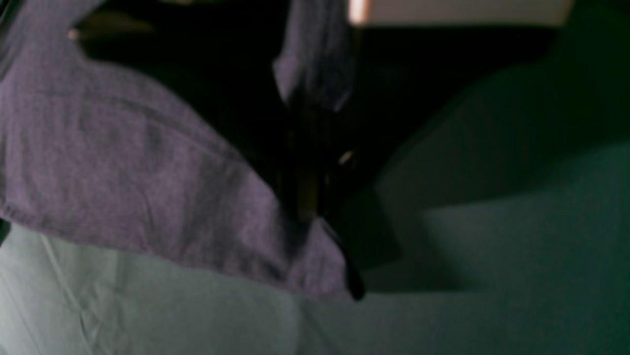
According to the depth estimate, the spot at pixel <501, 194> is 9.9 cm from the camera.
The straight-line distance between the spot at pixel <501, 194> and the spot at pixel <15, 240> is 38.9 cm.
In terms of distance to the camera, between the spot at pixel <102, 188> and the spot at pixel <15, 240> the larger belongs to the spot at pixel <15, 240>.
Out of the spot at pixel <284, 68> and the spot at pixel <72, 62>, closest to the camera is the spot at pixel <284, 68>.
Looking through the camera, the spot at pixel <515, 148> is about 9.8 cm away.
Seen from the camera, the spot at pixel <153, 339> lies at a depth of 16.8 cm.
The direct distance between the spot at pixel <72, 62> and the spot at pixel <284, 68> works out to 19.4 cm.
